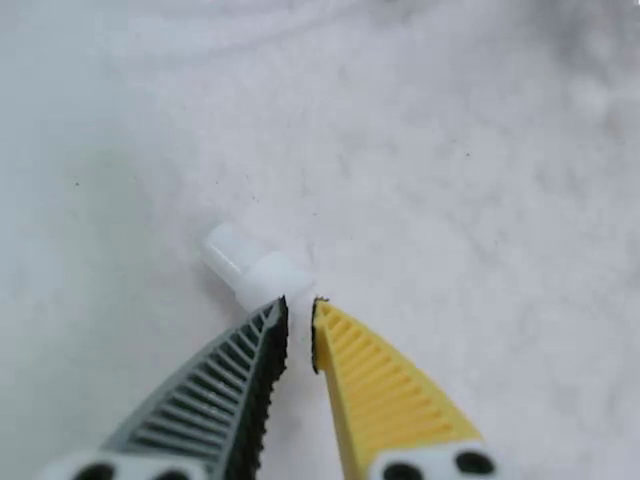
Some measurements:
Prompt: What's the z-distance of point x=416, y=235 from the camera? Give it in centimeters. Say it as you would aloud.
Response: Sixteen centimetres

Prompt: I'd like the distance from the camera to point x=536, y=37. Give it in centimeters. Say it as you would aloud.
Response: Sixteen centimetres

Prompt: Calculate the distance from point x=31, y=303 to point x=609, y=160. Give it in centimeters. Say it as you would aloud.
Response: Twenty-two centimetres

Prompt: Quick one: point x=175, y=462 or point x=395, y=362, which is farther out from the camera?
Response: Point x=395, y=362

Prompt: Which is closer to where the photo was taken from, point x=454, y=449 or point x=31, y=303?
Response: Point x=454, y=449

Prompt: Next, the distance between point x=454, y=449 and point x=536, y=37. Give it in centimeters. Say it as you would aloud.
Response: Fifteen centimetres

